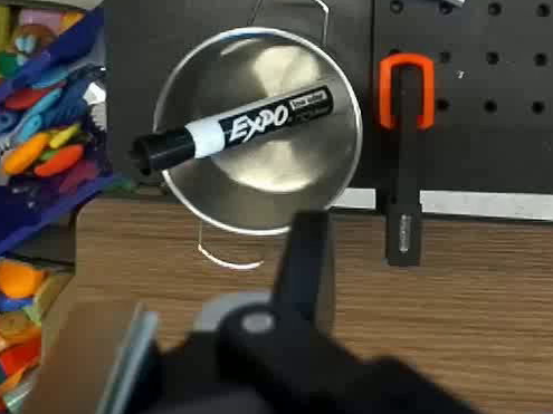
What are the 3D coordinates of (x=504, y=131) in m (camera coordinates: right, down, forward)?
(0.131, -0.043, 0.458)

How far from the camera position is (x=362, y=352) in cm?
50.6

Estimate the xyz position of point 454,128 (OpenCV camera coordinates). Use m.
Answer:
(0.102, -0.045, 0.462)

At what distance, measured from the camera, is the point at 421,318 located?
19.51 inches

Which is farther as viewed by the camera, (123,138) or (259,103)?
(123,138)

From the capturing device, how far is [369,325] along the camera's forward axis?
50.0 cm

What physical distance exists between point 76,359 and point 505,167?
39.0cm

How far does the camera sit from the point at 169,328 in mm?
519

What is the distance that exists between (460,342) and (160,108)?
22.4 centimetres

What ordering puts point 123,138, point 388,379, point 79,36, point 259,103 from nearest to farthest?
point 388,379, point 259,103, point 123,138, point 79,36

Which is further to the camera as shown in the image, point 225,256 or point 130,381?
point 225,256

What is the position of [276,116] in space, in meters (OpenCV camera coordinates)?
(0.000, -0.049, 0.445)

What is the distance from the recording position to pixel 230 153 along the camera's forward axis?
1.578 feet

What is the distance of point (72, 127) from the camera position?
1.169 metres

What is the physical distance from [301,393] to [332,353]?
1.1 centimetres

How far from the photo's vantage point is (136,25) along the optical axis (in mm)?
477

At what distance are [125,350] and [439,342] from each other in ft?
1.344

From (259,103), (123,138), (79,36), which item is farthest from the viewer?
(79,36)

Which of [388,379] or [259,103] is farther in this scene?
[259,103]

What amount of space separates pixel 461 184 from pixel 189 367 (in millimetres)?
374

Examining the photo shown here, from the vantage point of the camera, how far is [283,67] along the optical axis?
0.466 m

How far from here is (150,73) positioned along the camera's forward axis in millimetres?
482

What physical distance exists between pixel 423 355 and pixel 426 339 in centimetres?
1.1
